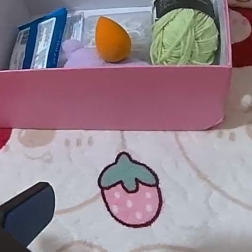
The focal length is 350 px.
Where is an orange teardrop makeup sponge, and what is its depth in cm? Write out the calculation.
Position in the image: (113, 39)
Edges: (94, 39), (130, 39)
Size in the image = 130 − 94 = 36 px
Real size ≈ 4.1 cm
Distance from the camera = focal length × real size / size in the image = 350 × 4.1 / 36 = 39.9 cm
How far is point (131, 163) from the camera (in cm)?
37.0
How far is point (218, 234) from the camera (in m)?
0.316
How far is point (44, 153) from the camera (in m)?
0.385
